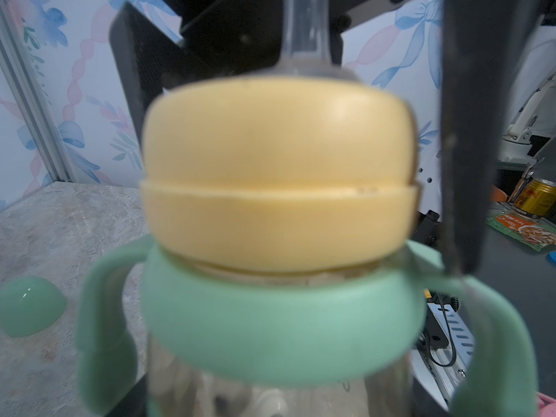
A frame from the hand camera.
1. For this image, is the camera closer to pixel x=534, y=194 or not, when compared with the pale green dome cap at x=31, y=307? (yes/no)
no
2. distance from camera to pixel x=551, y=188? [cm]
about 60.7 cm
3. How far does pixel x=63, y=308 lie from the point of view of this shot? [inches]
about 12.1 in
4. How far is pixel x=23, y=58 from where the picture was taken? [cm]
about 49.2 cm
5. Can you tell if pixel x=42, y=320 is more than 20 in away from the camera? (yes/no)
no
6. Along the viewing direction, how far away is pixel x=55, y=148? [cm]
about 58.2 cm
